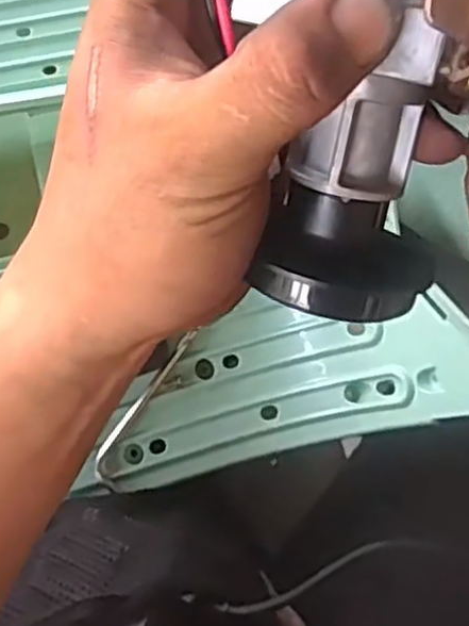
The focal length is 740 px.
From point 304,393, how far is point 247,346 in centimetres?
4.7

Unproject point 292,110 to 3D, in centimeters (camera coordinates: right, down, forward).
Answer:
(1.2, -4.0, 14.3)

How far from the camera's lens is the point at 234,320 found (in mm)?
522

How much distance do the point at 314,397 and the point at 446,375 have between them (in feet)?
0.290

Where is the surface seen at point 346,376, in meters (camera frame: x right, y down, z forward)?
(0.068, 0.035, 0.499)

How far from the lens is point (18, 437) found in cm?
21.6

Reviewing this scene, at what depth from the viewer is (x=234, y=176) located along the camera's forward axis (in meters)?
0.158

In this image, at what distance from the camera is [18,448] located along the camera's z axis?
220 mm

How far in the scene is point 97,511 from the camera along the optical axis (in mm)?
485

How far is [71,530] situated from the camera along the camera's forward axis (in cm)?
45.3

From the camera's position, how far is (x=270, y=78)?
0.459ft

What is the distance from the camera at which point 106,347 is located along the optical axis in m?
0.197

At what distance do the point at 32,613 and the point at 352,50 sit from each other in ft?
1.202

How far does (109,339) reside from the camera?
0.194 metres

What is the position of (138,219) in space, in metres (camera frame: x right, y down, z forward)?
(-0.022, -0.021, 0.166)
